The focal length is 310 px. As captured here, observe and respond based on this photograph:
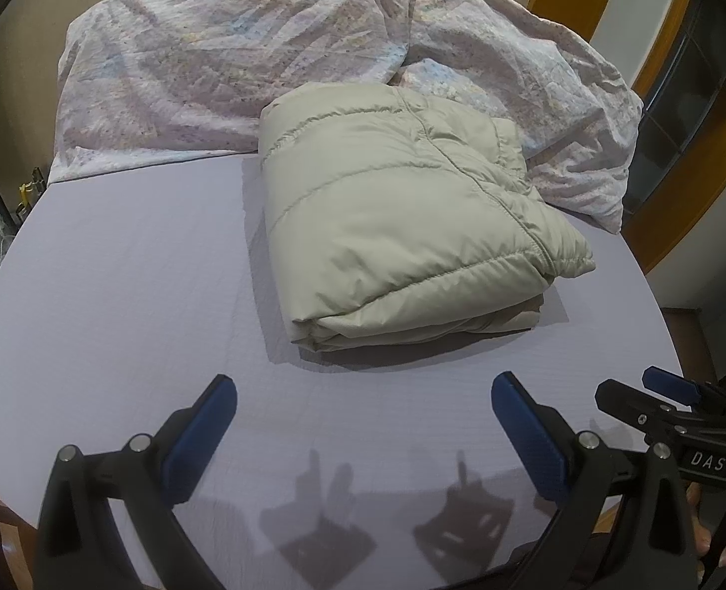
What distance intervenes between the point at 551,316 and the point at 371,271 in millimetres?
270

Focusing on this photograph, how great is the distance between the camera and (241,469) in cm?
18.3

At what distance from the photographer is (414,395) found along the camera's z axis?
0.24 meters

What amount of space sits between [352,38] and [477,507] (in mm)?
555

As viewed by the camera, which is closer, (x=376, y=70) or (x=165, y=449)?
(x=165, y=449)

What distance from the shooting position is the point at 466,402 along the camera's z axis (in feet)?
0.82

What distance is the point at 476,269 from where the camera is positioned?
200mm

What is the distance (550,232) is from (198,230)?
1.145 ft

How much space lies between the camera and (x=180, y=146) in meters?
0.35

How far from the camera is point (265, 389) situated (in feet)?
0.73

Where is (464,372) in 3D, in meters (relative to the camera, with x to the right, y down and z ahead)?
(0.094, 0.071, 0.266)

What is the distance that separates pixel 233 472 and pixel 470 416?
0.654 ft

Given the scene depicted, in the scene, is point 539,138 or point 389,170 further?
point 539,138

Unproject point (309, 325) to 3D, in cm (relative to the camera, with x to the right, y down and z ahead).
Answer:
(-3.6, 2.0, 20.1)

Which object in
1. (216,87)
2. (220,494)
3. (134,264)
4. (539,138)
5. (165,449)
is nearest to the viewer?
(165,449)

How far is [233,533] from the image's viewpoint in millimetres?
154

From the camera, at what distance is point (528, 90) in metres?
0.34

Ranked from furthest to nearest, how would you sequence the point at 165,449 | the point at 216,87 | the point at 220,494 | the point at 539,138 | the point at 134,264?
the point at 539,138, the point at 216,87, the point at 134,264, the point at 220,494, the point at 165,449

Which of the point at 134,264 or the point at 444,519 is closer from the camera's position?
the point at 444,519

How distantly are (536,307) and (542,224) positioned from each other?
0.10m

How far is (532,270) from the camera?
0.716 ft

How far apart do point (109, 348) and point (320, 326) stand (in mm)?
199

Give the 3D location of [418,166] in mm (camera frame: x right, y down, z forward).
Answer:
(45, -104, 232)
